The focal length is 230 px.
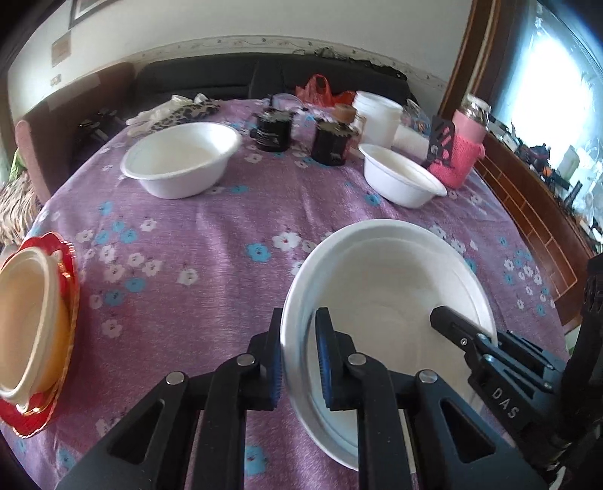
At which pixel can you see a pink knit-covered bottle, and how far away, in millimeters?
[466,146], 294 millimeters

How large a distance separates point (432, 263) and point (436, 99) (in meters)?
1.880

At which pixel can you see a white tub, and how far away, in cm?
(377, 117), 30.0 cm

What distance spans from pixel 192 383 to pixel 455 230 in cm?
35.1

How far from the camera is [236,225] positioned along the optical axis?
0.228 m

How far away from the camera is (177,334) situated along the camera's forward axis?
0.500 feet

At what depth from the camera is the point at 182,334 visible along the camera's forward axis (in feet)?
0.504

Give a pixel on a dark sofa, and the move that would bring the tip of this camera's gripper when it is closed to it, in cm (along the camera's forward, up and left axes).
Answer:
(225, 79), offset (88.4, 104.8, 43.6)

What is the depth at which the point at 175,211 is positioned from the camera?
0.229m

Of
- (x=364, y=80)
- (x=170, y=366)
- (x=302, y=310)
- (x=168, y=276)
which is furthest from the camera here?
(x=364, y=80)

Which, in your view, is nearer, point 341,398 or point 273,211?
point 341,398

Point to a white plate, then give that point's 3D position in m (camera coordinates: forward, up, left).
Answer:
(388, 278), at (0.158, -0.018, -0.063)

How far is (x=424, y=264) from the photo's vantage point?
15.1 centimetres

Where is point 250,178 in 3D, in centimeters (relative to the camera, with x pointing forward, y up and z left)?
(28.2, 9.7, 6.5)

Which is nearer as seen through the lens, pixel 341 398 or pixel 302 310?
pixel 341 398

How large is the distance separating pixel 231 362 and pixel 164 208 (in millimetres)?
223

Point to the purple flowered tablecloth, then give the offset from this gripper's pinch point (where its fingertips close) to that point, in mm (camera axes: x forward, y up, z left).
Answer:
(211, 233), offset (86, 55, 88)

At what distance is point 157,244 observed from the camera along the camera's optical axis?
7.87 inches

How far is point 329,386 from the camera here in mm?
68

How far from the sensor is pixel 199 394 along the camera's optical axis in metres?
0.063

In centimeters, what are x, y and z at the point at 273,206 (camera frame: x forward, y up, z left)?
(25.2, 5.2, 3.1)

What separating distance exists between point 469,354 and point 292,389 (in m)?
0.110
